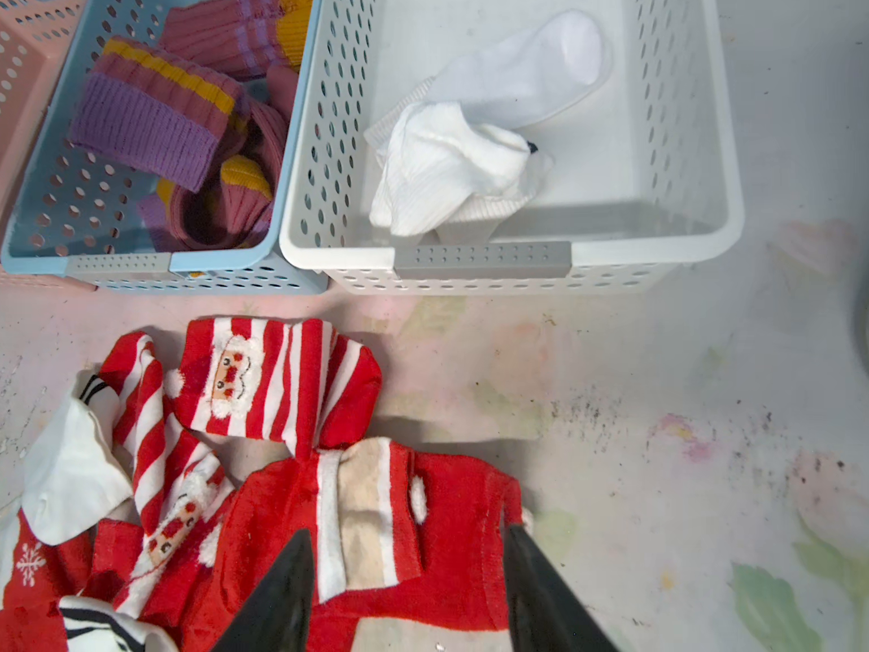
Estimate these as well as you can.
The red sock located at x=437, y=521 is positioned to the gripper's right.
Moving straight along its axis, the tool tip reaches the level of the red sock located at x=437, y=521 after 3.5 in.
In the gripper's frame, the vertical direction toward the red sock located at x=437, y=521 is down.
